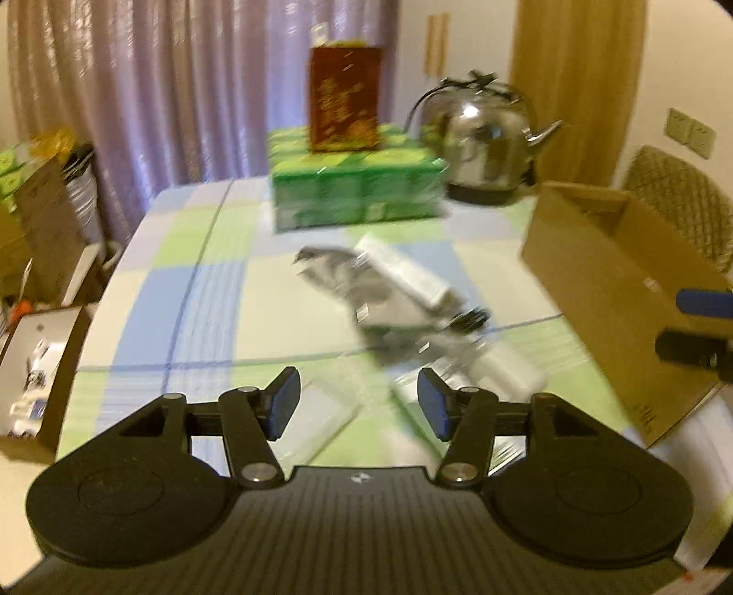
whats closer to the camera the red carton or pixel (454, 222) The red carton.
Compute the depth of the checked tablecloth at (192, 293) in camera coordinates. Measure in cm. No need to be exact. 39 cm.
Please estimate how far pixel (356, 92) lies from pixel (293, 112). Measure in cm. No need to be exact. 104 cm.
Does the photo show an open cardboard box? Yes.
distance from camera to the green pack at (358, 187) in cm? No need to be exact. 47 cm.
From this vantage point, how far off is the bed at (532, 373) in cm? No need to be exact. No bed in this image.
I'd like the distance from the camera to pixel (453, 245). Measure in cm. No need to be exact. 49 cm.
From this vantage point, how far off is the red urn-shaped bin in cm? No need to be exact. Not found.
